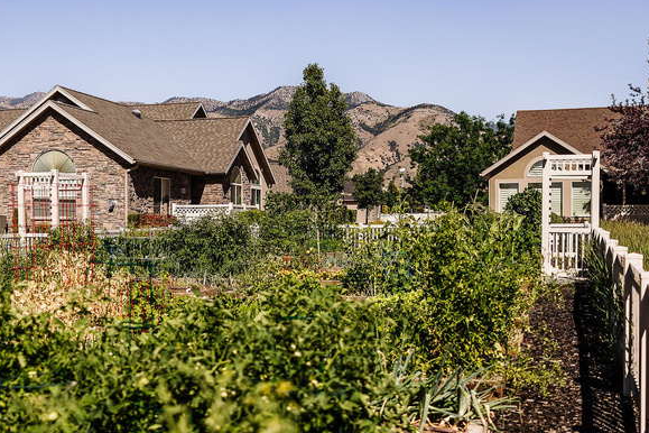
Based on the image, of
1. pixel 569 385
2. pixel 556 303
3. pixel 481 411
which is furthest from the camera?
pixel 556 303

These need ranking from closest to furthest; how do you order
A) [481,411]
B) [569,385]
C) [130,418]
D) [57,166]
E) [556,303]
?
[130,418] → [481,411] → [569,385] → [556,303] → [57,166]

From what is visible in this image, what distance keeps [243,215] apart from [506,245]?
25.2ft

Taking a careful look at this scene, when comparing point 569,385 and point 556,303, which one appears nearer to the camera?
point 569,385

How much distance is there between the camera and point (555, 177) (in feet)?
60.5

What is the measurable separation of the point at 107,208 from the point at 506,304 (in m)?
22.5

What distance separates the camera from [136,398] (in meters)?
2.87

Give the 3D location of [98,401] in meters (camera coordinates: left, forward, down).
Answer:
(0.78, 2.78, 0.64)

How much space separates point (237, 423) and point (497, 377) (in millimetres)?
3610

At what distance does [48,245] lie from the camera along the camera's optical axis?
11.7 metres

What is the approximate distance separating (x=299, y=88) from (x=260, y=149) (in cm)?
601

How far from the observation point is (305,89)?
42328 mm

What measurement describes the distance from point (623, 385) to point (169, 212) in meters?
24.9

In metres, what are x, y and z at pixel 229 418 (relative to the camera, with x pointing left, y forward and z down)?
(0.29, 2.52, 0.63)

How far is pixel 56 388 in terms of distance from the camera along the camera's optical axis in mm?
2768

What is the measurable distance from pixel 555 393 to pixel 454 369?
3.61ft

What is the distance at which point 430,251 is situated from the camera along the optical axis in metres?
6.30

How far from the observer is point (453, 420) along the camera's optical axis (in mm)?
5031

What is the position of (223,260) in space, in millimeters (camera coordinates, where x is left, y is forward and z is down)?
(1560, 12693, 683)

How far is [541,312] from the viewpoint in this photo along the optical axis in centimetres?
1044

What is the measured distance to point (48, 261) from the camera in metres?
10.5

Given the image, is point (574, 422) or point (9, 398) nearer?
point (9, 398)

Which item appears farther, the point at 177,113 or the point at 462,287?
the point at 177,113
